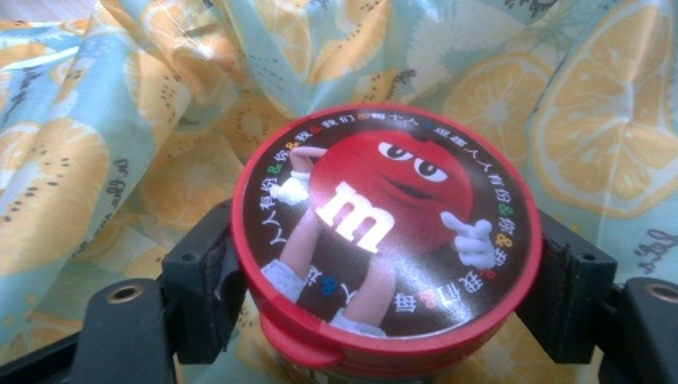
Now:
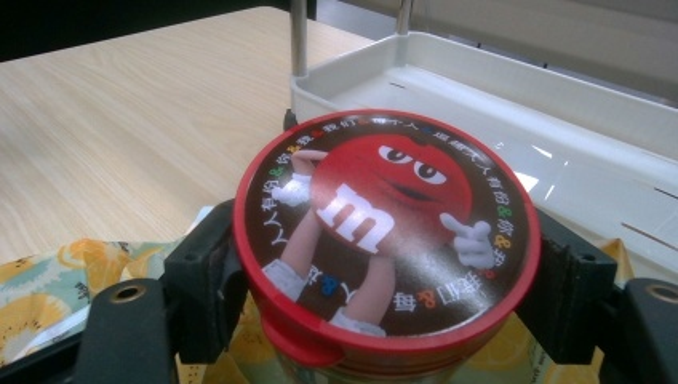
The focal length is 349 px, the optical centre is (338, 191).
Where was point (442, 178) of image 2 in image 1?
moved
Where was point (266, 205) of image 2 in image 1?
moved
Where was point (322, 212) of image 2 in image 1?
moved
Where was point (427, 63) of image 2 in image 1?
out of view
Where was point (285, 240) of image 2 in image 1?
moved
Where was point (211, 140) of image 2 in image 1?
out of view
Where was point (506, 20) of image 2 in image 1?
out of view
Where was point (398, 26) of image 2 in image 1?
out of view
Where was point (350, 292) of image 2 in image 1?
moved
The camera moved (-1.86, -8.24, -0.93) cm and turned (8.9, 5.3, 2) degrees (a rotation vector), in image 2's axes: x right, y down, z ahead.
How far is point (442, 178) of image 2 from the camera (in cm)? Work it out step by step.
In image 1: it moved, so can't triangulate
Depth by eye ≈ 8.2 cm
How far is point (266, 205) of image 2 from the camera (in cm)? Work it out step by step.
In image 1: it moved, so can't triangulate
Depth by eye ≈ 7.6 cm
